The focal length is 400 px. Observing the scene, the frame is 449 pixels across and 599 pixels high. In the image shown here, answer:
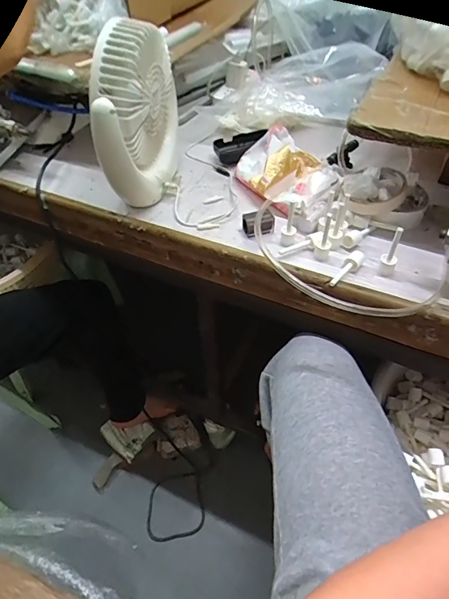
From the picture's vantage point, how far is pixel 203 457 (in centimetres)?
102.6

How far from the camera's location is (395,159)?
2.064ft

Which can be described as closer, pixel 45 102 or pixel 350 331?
pixel 350 331

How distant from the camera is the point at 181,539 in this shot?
3.041 feet

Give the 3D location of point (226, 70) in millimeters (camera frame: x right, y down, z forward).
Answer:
(3, -444, 768)

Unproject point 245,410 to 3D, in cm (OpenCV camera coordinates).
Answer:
(4.7, 24.7, 87.9)

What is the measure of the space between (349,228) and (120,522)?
0.87 metres

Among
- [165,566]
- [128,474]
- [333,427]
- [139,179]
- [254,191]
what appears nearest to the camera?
[333,427]

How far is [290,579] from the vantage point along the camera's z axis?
1.233 ft

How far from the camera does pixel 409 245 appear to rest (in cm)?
51.9

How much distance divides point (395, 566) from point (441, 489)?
0.34m

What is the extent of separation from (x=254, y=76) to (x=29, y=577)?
0.89 metres

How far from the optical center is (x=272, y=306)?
1.735 ft

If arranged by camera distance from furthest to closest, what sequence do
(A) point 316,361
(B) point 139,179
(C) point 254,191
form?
(C) point 254,191 → (B) point 139,179 → (A) point 316,361

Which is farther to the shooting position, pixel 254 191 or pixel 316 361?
pixel 254 191

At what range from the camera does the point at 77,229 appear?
0.62 metres

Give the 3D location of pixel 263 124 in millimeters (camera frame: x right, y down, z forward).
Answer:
(74, -326, 736)

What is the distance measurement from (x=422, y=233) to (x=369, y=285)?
133mm

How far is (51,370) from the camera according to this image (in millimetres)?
1148

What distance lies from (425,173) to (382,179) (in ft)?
0.46

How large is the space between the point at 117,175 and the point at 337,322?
13.31 inches

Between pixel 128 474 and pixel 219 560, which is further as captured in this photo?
pixel 128 474

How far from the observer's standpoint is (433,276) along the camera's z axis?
1.580ft
